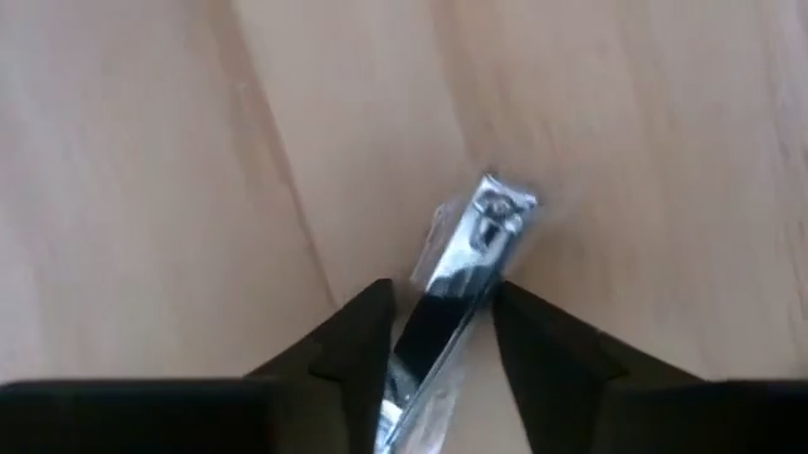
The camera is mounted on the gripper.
[request] Measure the gap from the fingertips to the nail clipper located at 461,273.
[reply] 1.5 centimeters
